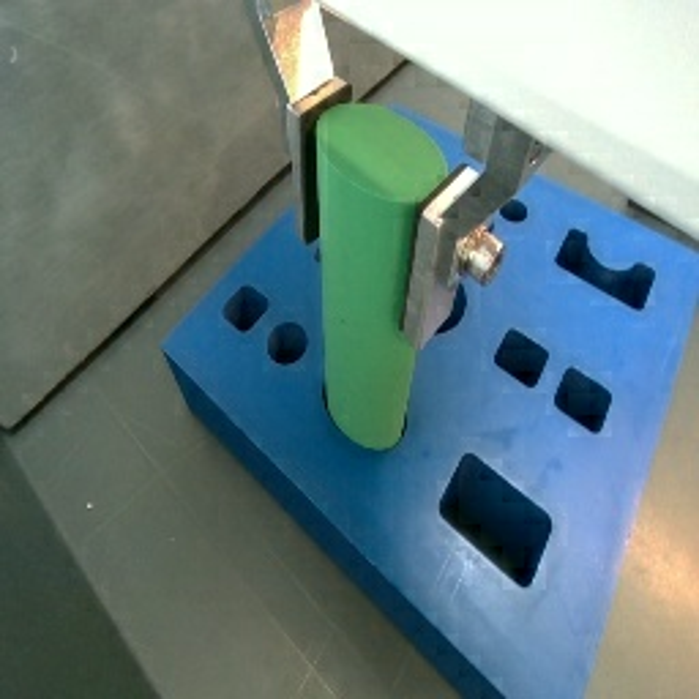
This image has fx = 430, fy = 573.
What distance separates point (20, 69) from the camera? ~27.5 centimetres
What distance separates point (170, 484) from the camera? ~25.2 centimetres
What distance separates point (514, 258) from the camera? ~25.3 centimetres
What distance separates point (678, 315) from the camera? ~22.8 centimetres
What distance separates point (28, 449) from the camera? ~26.9 centimetres
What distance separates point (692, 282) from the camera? ~23.9 centimetres
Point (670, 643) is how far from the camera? ~20.0 centimetres
